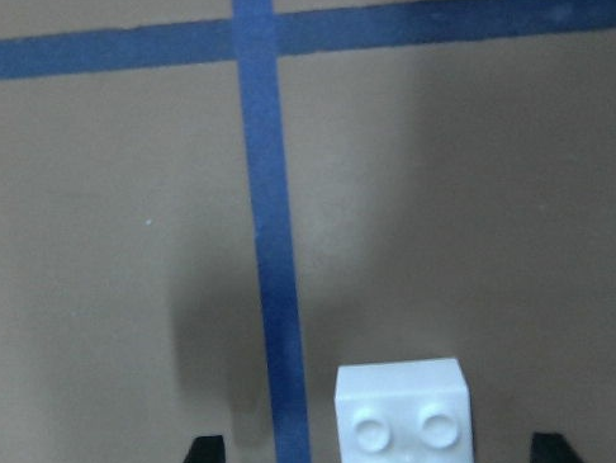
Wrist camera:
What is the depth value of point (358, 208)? The distance between the lens and point (358, 208) is 15.3 cm.
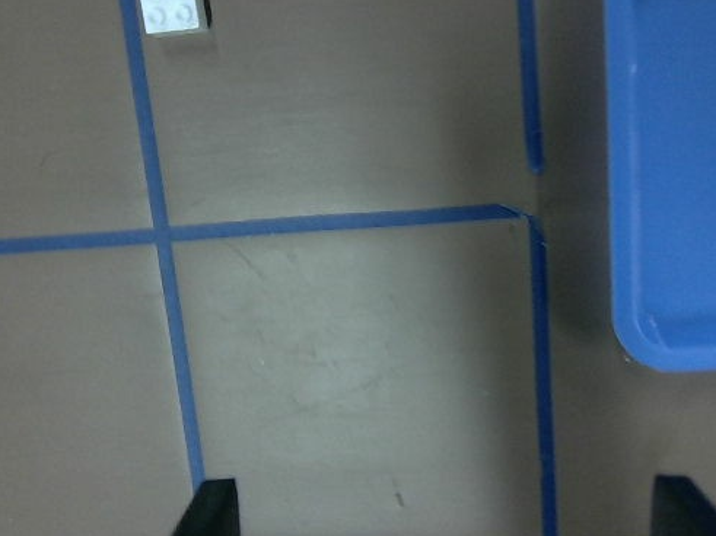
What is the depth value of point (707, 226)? The distance between the lens and point (707, 226) is 41.1 cm.
